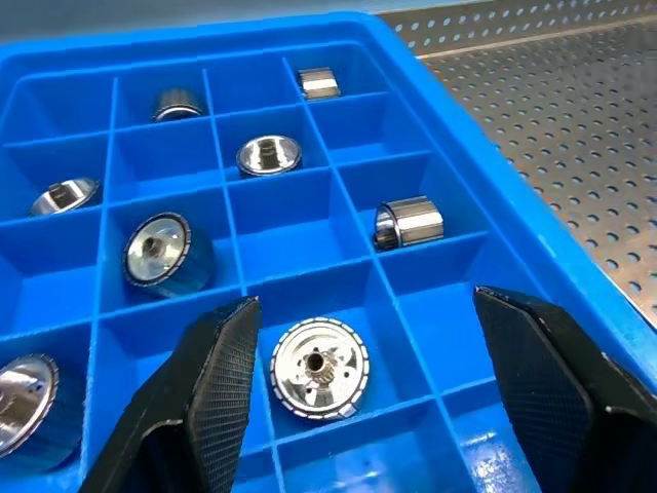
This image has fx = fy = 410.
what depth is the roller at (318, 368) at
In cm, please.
16.9 cm
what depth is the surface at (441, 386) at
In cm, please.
18.2 cm
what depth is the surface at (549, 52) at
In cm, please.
46.3 cm
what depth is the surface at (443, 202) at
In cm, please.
21.3 cm
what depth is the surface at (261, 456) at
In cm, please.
13.0 cm
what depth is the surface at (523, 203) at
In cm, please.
16.4 cm
